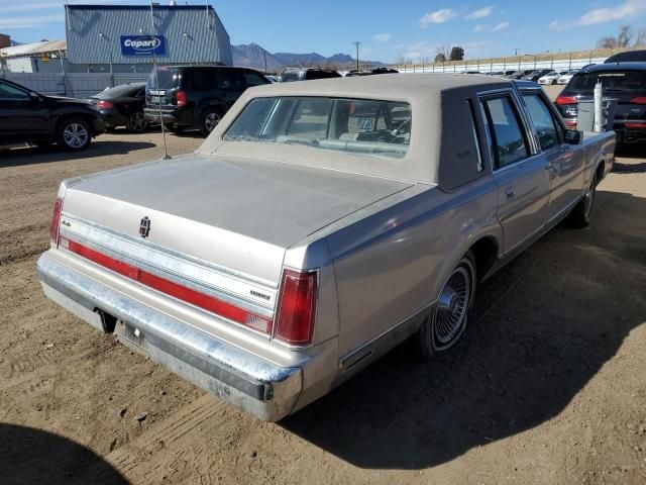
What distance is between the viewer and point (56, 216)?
10.4 ft

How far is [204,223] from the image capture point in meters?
2.37

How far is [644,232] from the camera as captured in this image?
5.73 meters

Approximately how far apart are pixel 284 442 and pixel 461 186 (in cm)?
171

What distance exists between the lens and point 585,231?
5828 millimetres

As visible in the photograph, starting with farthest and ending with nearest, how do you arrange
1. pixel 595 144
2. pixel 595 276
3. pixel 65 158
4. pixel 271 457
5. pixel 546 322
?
pixel 65 158, pixel 595 144, pixel 595 276, pixel 546 322, pixel 271 457

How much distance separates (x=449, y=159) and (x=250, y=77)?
509 inches

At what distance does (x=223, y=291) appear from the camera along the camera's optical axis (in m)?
2.27

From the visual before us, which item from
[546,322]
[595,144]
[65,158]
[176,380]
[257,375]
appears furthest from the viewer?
[65,158]

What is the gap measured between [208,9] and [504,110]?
1691 inches

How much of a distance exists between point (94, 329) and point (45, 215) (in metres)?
3.37

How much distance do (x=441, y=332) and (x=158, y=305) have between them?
5.80 ft

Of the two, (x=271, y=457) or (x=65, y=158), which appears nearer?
(x=271, y=457)

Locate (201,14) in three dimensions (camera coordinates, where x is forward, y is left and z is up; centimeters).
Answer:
(4172, 968, 1811)

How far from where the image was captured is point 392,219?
2465 mm

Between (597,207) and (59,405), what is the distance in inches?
257

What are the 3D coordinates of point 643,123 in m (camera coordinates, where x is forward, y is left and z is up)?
(9.50, -5.81, 2.15)

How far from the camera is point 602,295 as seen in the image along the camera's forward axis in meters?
4.23

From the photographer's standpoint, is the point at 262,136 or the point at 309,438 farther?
the point at 262,136

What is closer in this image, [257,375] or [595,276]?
[257,375]

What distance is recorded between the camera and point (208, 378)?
2.28 metres

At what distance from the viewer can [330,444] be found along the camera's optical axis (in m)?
2.62

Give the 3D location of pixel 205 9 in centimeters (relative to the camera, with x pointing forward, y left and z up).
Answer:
(4156, 932, 1844)
